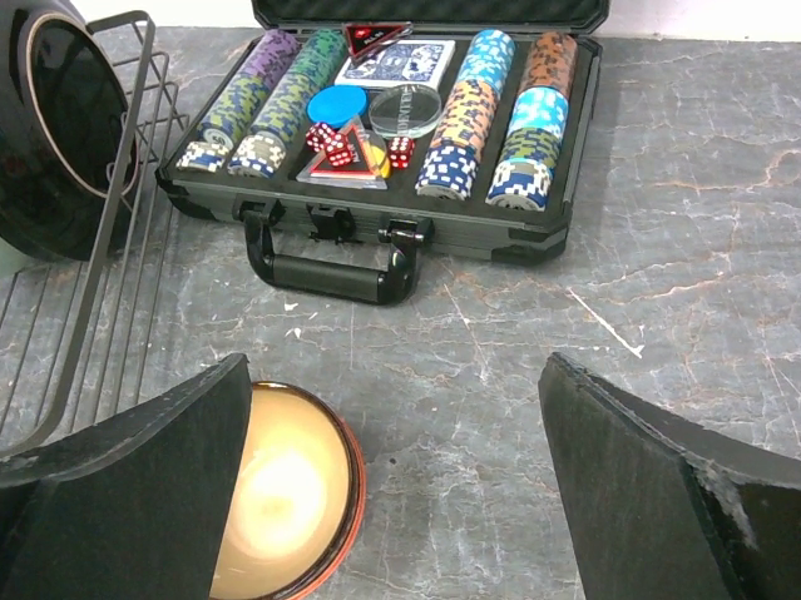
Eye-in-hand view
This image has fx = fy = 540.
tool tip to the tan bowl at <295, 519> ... 20.2 cm
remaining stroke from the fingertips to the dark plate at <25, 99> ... 23.8 cm
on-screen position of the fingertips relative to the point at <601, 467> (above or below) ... above
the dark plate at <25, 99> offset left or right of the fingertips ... 24.1 cm to the left
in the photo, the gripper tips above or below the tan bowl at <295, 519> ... above
